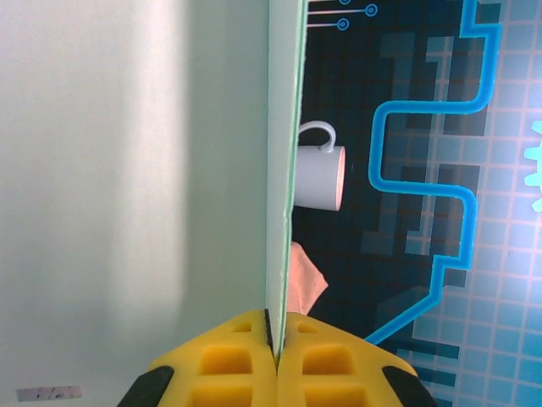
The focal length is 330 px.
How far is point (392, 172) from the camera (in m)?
0.489
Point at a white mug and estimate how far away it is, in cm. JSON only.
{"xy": [320, 163], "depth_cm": 39.8}
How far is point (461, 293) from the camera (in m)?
0.477
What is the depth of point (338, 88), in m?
0.499
